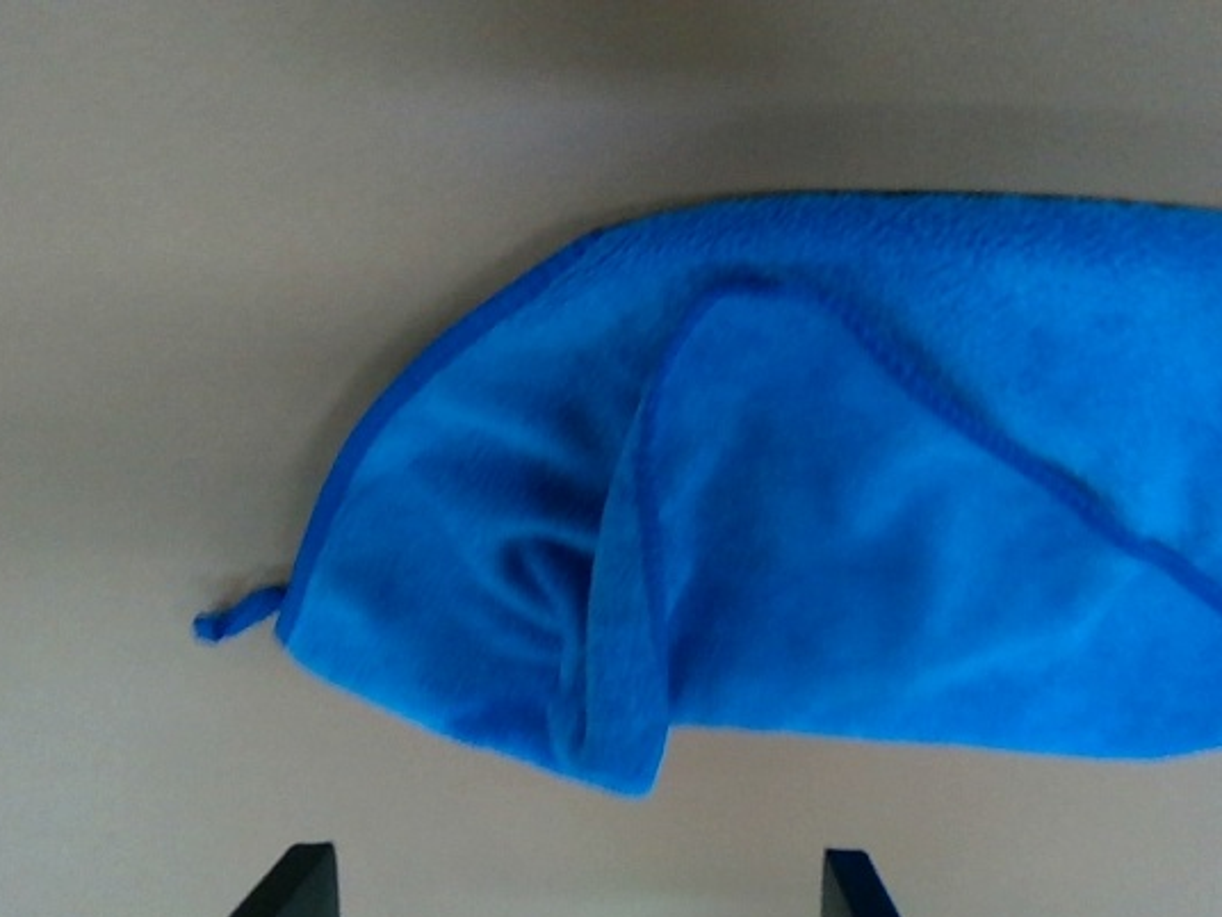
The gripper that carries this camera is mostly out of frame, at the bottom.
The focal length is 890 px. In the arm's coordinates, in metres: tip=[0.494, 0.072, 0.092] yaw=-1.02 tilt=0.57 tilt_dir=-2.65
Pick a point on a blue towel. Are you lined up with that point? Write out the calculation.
Blue towel: at (931, 468)
Spot straight below the gripper: (610, 606)
Error right in the picture ≈ 0.076 m
Error up in the picture ≈ 0.033 m
Picture right, in the arm's axes = (cos(yaw), sin(yaw)) = (cos(-1.02), sin(-1.02)) = (0.523, -0.852)
Picture up, in the arm's axes = (-sin(yaw), cos(yaw)) = (0.852, 0.523)
Move = error right * picture right + error up * picture up = 0.076 * (0.523, -0.852) + 0.033 * (0.852, 0.523) = (0.068, -0.047) m
Goal = tip + move = (0.494, 0.072) + (0.068, -0.047) = (0.562, 0.025) m
Length of the move = sqrt(0.068^2 + (-0.047)^2) = 0.083 m
Lined up (within 0.02 m)? 0.083 >= 0.02, so no
